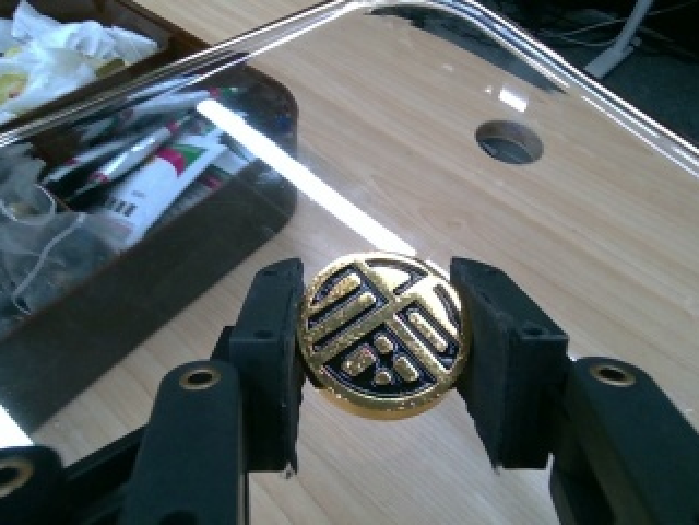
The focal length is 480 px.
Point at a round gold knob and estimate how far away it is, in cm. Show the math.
Pixel: (383, 333)
Edge pixels: (383, 254), (383, 418)
Apparent size = 418 - 254 = 164 px
Real size ~ 3.2 cm
Distance = focal length * real size / apparent size = 480 * 3.2 / 164 = 9.4 cm
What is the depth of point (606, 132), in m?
0.360
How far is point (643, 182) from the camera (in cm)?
33.0
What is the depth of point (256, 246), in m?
0.270
